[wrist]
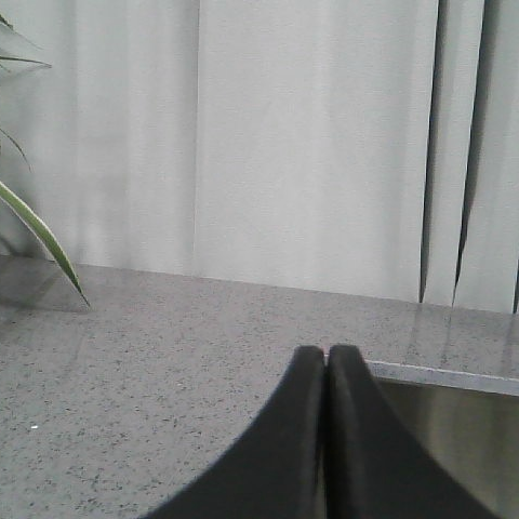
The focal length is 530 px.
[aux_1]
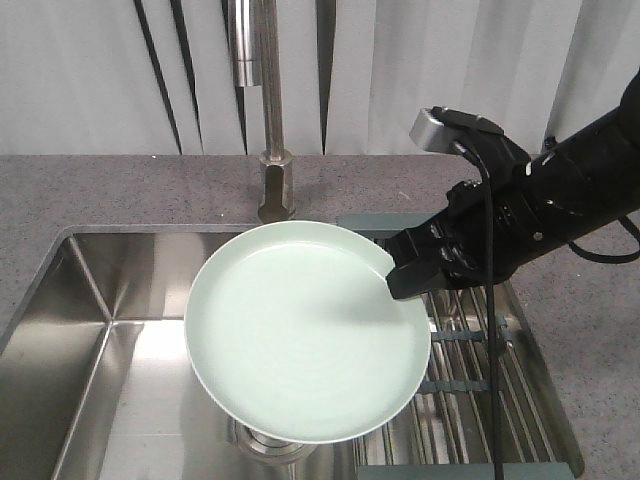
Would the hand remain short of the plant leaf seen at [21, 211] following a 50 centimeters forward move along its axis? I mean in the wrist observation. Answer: Nope.
